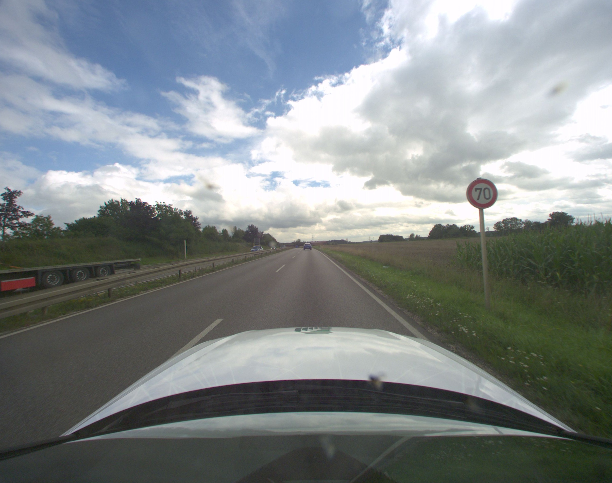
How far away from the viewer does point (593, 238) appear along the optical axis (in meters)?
6.82

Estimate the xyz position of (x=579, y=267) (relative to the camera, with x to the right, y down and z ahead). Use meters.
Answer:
(6.88, 0.70, 5.85)

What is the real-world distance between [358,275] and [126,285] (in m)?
9.07

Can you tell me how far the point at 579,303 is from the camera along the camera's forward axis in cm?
486

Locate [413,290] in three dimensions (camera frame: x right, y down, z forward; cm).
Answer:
(274, 134, 609)

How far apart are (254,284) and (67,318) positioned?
4.84 metres

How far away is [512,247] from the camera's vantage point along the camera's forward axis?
892 cm

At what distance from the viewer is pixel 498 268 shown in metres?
9.53

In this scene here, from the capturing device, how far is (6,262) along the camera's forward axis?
949 cm

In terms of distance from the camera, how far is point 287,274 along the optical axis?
11.1m

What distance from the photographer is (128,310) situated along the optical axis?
569cm

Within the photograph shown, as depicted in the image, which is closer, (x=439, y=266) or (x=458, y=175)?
(x=458, y=175)

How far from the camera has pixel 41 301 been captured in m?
5.33

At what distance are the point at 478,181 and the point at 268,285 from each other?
6.85 m

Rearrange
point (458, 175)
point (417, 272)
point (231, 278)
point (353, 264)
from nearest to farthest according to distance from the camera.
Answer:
point (458, 175) → point (231, 278) → point (417, 272) → point (353, 264)

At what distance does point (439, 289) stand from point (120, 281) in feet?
32.6

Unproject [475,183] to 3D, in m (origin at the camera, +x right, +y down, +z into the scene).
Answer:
(3.38, -1.14, 4.67)

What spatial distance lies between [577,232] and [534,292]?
312cm

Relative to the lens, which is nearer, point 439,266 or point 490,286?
point 490,286

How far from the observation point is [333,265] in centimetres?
1528

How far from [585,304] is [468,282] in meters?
3.38

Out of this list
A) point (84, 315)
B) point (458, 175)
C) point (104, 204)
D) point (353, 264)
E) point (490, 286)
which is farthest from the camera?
point (104, 204)

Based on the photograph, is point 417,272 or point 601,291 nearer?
point 601,291
